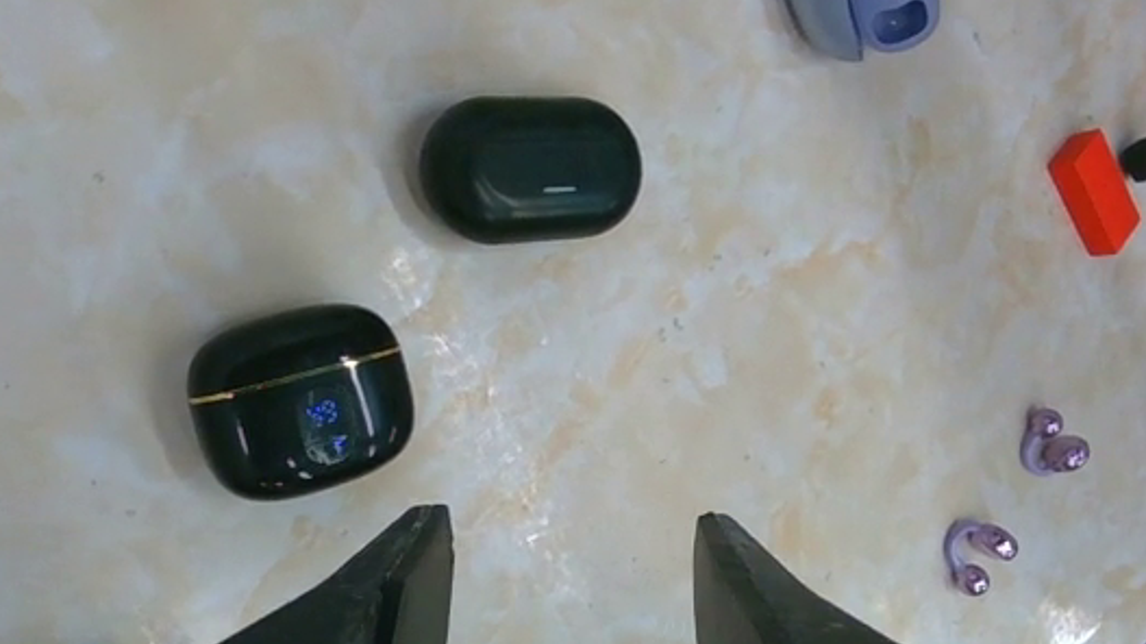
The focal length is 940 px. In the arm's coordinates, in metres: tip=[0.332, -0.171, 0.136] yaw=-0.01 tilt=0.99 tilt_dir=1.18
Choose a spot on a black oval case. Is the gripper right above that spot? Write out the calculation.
Black oval case: at (527, 159)
Going straight down, the gripper lands at: (347, 493)
Gap right in the picture ≈ 0.040 m
Gap up in the picture ≈ 0.089 m
Picture right, in the arm's axes = (cos(yaw), sin(yaw)) = (cos(-0.01), sin(-0.01)) = (1.000, -0.010)
Picture up, in the arm's axes = (-sin(yaw), cos(yaw)) = (0.010, 1.000)
Move = gap right · picture right + gap up · picture up = 0.040 · (1.000, -0.010) + 0.089 · (0.010, 1.000) = (0.041, 0.089) m
Target = tip + move = (0.332, -0.171) + (0.041, 0.089) = (0.373, -0.082) m
Distance to move = √(0.041² + 0.089²) = 0.098 m
Lined up (within 0.02 m)? 0.098 ≥ 0.02, so no
